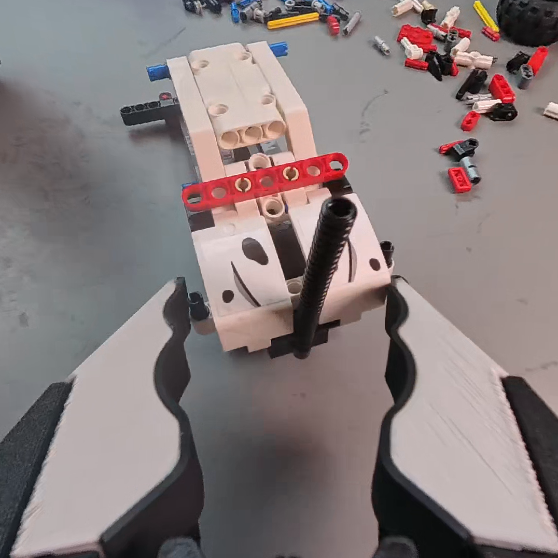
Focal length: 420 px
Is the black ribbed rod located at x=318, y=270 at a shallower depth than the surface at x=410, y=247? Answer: yes
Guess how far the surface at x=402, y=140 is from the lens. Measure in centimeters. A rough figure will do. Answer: Somewhere near 27 centimeters.
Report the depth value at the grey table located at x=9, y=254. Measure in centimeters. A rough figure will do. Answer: I'd say 22 centimeters.
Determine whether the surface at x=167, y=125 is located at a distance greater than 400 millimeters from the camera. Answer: no
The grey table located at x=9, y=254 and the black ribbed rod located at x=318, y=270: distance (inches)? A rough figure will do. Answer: They're about 7 inches apart.
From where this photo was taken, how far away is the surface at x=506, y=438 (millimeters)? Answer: The surface at x=506, y=438 sits about 73 millimeters away.
